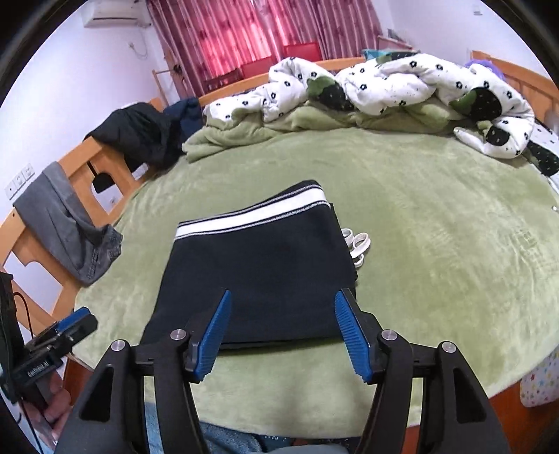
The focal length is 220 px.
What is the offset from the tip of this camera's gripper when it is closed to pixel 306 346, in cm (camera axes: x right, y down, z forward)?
(2.8, 9.6, 11.1)

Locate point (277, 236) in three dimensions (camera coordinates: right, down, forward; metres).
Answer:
(-0.009, -0.003, 0.316)

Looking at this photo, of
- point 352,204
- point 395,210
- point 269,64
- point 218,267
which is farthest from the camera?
point 269,64

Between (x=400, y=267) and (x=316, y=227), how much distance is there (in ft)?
0.449

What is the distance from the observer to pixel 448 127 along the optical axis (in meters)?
0.488

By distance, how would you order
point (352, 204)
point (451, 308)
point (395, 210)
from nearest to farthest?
point (451, 308)
point (395, 210)
point (352, 204)

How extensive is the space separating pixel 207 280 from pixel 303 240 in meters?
0.155

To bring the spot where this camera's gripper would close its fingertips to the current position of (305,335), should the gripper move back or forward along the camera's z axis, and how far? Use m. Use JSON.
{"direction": "forward", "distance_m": 0.095}

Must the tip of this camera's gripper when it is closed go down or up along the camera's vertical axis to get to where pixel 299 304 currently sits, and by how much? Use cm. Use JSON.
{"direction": "down", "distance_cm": 4.1}

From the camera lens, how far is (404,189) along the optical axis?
38.7 centimetres

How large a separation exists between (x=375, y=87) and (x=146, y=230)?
2.714 ft

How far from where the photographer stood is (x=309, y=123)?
2.287 ft

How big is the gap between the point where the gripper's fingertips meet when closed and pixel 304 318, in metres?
0.121

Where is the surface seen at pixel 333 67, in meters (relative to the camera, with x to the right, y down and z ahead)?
(0.237, -0.806, 0.762)

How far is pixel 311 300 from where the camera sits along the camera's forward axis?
0.246 meters

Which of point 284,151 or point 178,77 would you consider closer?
point 284,151

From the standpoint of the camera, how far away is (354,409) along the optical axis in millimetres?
173

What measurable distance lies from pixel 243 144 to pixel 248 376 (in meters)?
0.794

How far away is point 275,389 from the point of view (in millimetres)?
210

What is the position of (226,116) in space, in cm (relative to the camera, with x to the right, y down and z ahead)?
(-23.7, -50.9, 77.6)

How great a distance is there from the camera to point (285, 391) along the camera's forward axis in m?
0.207

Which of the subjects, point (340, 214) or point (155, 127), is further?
point (155, 127)

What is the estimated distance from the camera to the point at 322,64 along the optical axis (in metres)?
0.760

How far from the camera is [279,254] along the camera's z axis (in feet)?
0.975

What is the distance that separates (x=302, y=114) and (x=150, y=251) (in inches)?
26.19

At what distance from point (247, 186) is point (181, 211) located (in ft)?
0.684

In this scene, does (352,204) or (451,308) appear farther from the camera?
(352,204)
